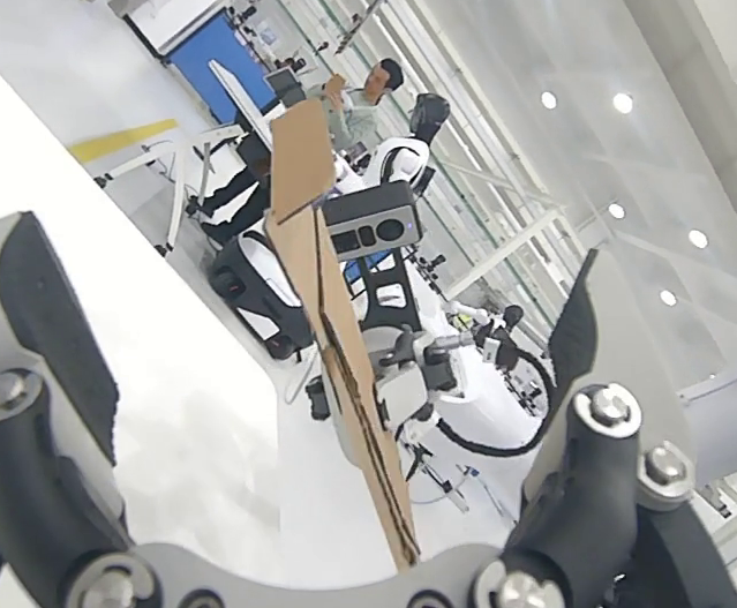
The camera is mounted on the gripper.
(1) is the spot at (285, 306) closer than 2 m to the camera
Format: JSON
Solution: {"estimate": false}
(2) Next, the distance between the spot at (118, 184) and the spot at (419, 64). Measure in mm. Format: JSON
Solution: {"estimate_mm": 4107}
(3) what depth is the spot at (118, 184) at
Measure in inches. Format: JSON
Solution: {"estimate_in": 95.5}
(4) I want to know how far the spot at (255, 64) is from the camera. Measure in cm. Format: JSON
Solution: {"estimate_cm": 488.8}
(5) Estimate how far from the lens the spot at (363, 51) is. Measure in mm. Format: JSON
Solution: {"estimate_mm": 5577}
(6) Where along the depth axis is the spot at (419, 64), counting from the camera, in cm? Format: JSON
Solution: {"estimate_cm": 560.1}
